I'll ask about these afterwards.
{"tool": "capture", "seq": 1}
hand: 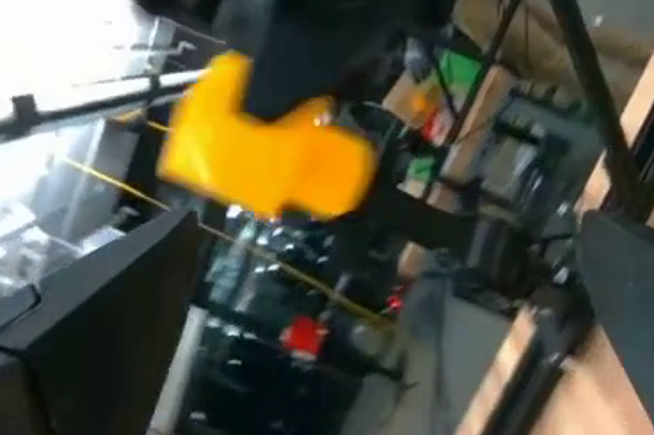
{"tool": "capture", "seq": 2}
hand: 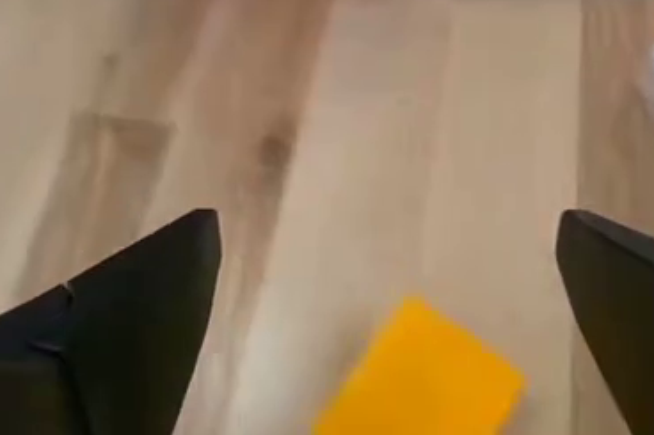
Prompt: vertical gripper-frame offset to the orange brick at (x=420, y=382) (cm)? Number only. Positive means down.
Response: +3.7

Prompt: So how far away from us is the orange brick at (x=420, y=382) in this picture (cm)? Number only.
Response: 12.5

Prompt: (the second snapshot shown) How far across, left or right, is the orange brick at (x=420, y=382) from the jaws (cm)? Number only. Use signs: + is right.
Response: +0.7

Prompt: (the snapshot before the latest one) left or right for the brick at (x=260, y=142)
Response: left

